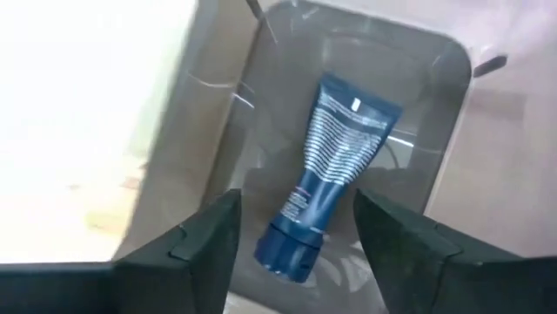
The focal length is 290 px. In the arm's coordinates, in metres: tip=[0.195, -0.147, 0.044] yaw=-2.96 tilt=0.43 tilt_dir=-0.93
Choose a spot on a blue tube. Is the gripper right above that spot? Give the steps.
Blue tube: at (330, 175)
Going straight down, the gripper lands at: (312, 194)
Offset right in the image ≈ 0.009 m
Offset up in the image ≈ 0.010 m
Image right, in the arm's axes = (cos(yaw), sin(yaw)) = (cos(-2.96), sin(-2.96)) = (-0.984, -0.181)
Image up, in the arm's axes = (-sin(yaw), cos(yaw)) = (0.181, -0.984)
Move = offset right × image right + offset up × image up = 0.009 × (-0.984, -0.181) + 0.010 × (0.181, -0.984) = (-0.007, -0.011) m
New position = tip + move = (0.195, -0.147) + (-0.007, -0.011) = (0.188, -0.158) m
Length of the move = √((-0.007)² + (-0.011)²) = 0.013 m
Lined up (within 0.02 m)? 0.013 < 0.02, so yes
